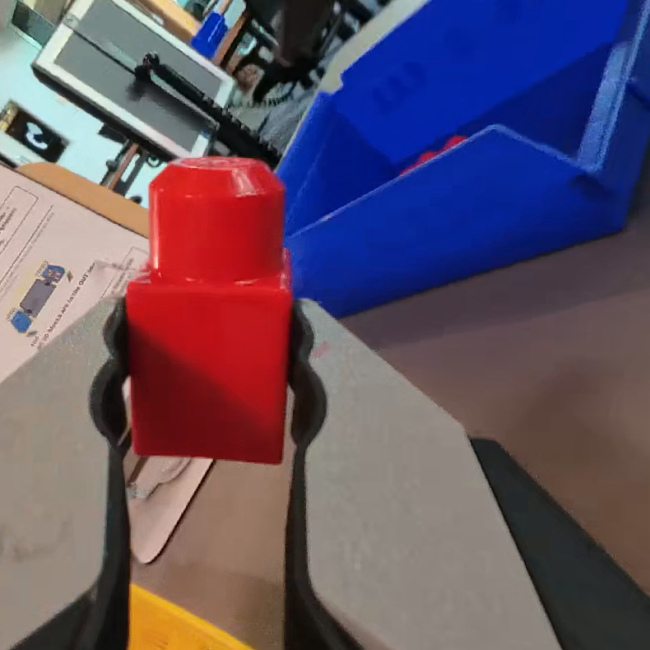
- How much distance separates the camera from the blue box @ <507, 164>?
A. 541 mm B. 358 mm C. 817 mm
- B
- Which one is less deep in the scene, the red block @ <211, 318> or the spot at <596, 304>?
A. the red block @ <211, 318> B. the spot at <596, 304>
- A
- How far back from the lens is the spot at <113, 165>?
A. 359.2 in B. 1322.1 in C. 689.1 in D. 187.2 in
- D
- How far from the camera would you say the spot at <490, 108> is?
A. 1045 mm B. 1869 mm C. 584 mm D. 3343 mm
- C
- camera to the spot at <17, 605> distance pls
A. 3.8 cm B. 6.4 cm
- B
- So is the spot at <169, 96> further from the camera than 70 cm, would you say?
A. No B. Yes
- B
